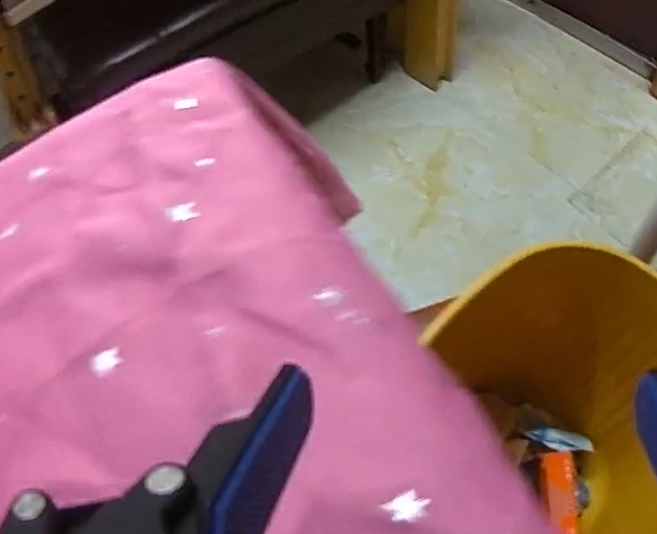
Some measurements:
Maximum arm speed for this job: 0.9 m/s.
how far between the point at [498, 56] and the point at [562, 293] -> Somewhere around 1343mm.
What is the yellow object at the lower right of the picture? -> It is a yellow bin with some items inside it.
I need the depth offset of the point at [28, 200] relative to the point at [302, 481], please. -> The point at [28, 200] sits 79mm further back.
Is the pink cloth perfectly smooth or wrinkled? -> The pink cloth is slightly wrinkled.
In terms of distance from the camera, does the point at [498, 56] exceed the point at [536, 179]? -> Yes
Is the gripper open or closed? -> It is open.
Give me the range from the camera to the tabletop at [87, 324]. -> I'd estimate 194mm.
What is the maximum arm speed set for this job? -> The maximum arm speed is 0.9 m/s.
